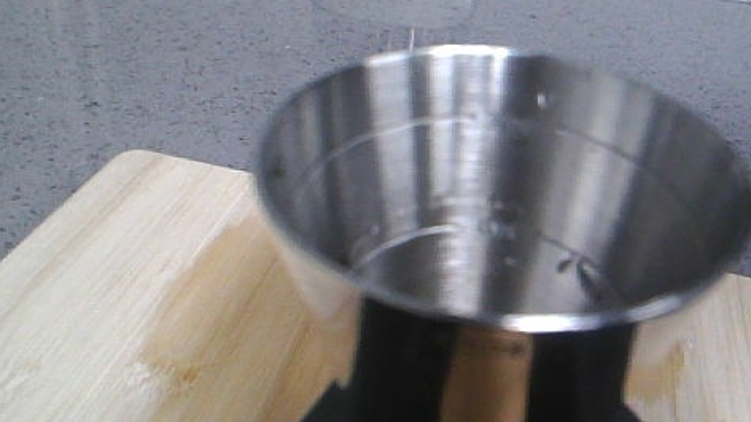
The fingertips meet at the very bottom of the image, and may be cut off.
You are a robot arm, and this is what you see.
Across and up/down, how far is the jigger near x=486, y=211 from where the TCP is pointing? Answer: 0.002 metres to the right / 0.033 metres up
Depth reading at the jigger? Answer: Roughly 0.099 metres
